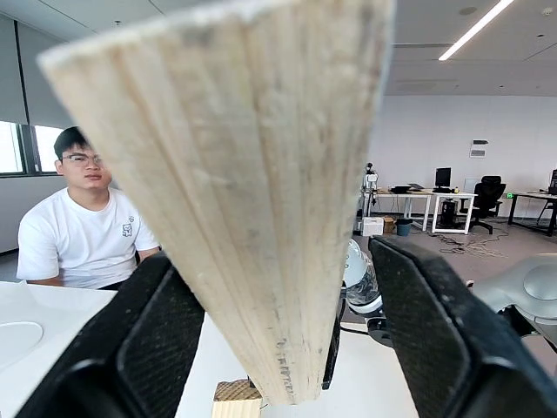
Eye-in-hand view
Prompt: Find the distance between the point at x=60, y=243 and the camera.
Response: That's 105 cm.

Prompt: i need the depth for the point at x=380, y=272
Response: The camera is 9 cm from the point at x=380, y=272.

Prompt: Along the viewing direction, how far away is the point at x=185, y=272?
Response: Maybe 6 cm.

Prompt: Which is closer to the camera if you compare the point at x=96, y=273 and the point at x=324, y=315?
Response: The point at x=324, y=315, it seems.

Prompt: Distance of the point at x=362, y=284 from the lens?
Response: Depth: 36 cm.

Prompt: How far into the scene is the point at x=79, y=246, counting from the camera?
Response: The depth is 109 cm.

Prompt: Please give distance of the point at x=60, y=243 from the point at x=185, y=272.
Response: Somewhere around 132 cm.

